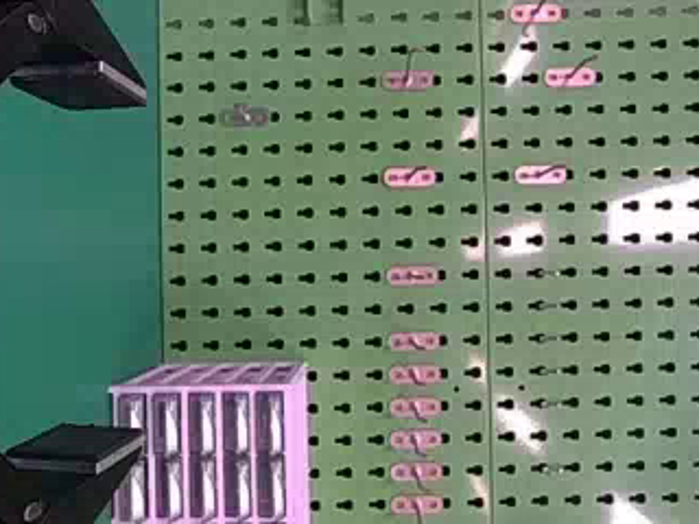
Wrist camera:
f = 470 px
How far back from the lens is the point at (490, 496)? Tell me briefly.
=> 650 mm.
How far back from the lens is the point at (121, 396)? Tell me briefly.
=> Looks like 577 mm.
depth of the point at (545, 129)
Tell me briefly.
=> About 659 mm from the camera.
If I'm looking through this camera, how far away is the point at (127, 167)? Answer in a sentence.
=> The camera is 620 mm from the point at (127, 167).
Please tell me whether the point at (595, 490) or the point at (57, 217) is farther from the camera. Answer in a sentence.
=> The point at (595, 490) is further away.
